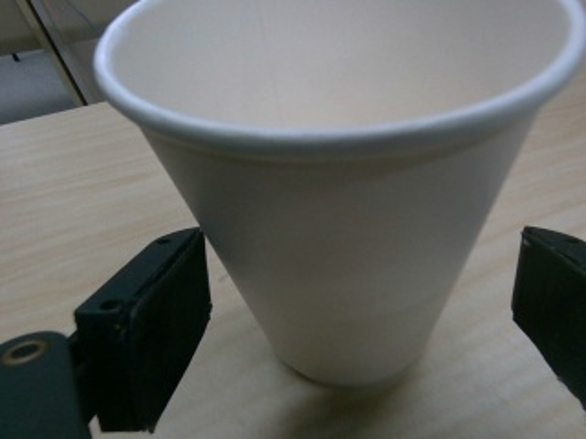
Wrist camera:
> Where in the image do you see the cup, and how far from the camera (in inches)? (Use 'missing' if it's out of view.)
x=345, y=183, 2.2 inches
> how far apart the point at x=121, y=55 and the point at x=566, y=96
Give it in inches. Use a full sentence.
The actual distance between the point at x=121, y=55 and the point at x=566, y=96 is close to 10.3 inches.
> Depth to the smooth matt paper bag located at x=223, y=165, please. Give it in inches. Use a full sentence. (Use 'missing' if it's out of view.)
missing
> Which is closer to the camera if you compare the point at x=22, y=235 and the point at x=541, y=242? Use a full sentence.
Between the point at x=22, y=235 and the point at x=541, y=242, the one closer to the camera is the point at x=541, y=242.
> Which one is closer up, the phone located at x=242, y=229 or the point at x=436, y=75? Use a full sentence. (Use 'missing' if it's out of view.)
missing
